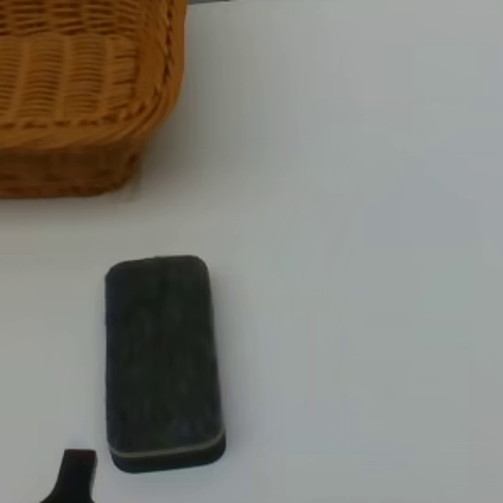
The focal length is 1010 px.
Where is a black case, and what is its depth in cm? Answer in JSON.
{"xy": [164, 416], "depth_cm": 42.7}
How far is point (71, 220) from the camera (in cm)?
53.1
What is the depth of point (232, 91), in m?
0.598
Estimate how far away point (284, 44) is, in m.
0.628
